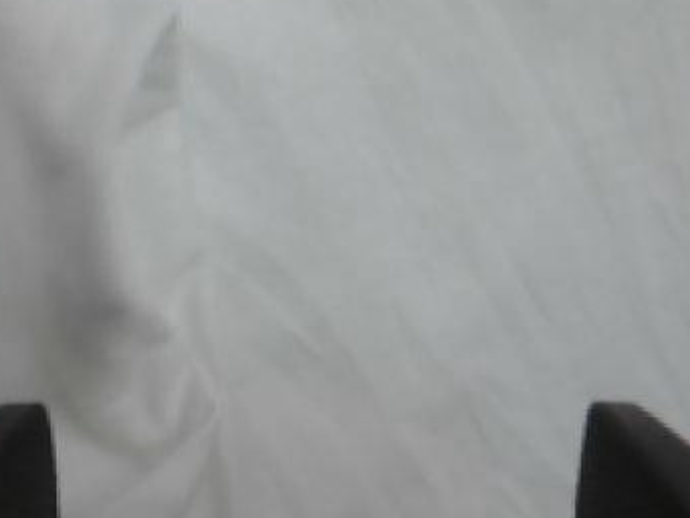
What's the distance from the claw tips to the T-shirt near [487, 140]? My estimate: 8.7 cm.
